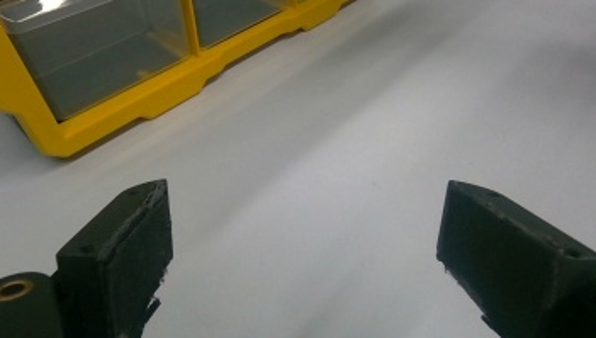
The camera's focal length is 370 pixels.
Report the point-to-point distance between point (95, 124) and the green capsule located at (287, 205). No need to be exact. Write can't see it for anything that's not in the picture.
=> can't see it
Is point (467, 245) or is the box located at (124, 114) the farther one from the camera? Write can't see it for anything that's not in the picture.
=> The box located at (124, 114).
